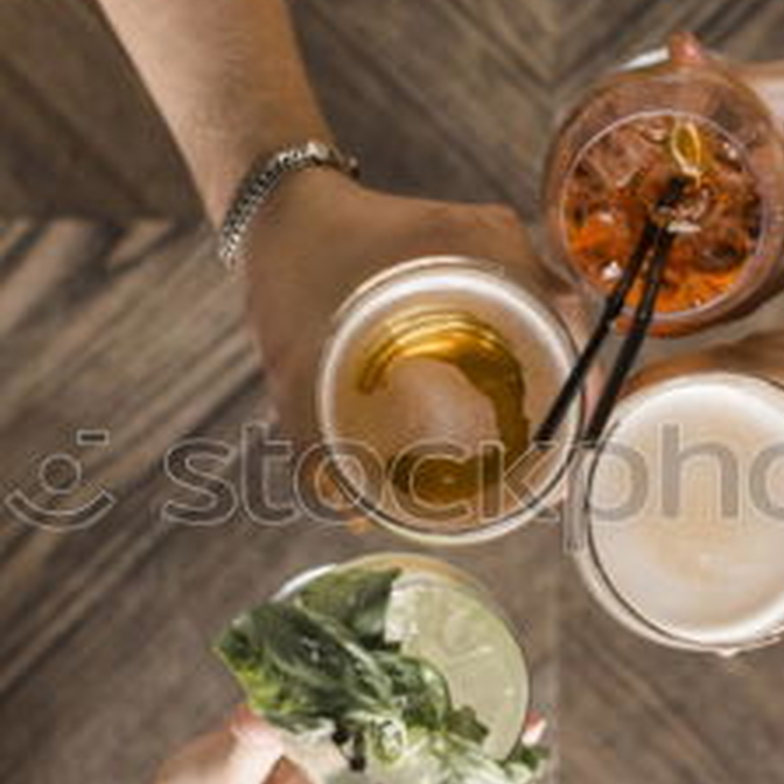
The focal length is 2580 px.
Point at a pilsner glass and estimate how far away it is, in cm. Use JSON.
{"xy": [715, 512], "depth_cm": 81.6}
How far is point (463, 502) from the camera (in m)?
0.81
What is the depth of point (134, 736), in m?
1.11
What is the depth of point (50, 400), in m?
1.12
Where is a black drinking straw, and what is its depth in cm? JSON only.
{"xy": [610, 316], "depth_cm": 80.7}
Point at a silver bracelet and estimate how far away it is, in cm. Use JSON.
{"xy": [267, 183], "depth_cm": 89.5}
